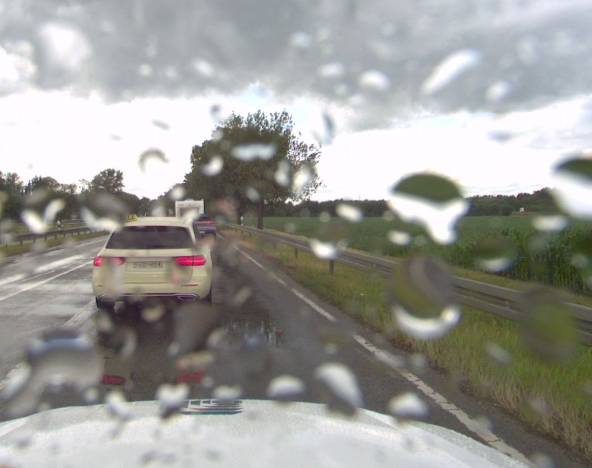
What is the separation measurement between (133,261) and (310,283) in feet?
14.3

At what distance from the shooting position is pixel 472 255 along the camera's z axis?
20886 mm

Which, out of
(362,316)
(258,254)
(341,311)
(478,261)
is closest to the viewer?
(362,316)

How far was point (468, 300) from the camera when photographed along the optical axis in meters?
6.26

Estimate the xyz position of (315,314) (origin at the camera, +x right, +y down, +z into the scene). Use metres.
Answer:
(0.20, 1.15, 7.60)

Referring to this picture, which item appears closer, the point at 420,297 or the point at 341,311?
the point at 341,311

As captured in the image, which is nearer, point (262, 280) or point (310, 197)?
point (262, 280)

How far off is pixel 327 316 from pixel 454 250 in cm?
1683

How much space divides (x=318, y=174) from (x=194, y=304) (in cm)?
3751

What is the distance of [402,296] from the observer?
8298 mm

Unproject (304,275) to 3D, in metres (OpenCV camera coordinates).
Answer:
(0.05, 0.92, 11.82)

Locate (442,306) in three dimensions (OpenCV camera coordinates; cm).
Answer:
(210, 108, 841)

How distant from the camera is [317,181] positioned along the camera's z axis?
147 feet

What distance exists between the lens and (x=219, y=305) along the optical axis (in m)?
7.08

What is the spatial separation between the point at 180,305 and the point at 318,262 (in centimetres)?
893

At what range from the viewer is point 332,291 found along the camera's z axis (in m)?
9.37

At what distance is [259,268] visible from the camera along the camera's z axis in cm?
1363

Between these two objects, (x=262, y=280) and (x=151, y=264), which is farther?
(x=262, y=280)

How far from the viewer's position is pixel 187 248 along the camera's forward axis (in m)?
7.00

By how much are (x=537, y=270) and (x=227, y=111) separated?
33.4 m

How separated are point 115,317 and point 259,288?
3932 mm

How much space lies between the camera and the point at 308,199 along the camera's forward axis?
4374 cm

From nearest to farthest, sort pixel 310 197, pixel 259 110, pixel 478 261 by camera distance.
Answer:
pixel 478 261, pixel 310 197, pixel 259 110
